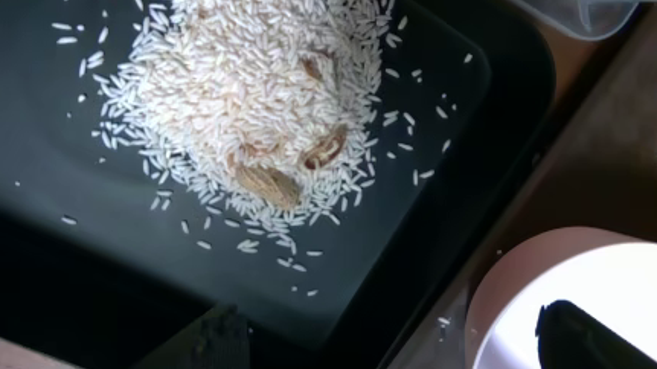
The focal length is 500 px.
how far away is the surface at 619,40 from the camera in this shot 198 millimeters
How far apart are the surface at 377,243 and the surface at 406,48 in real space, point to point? 87 millimeters
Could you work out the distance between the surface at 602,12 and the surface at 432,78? 76 millimeters
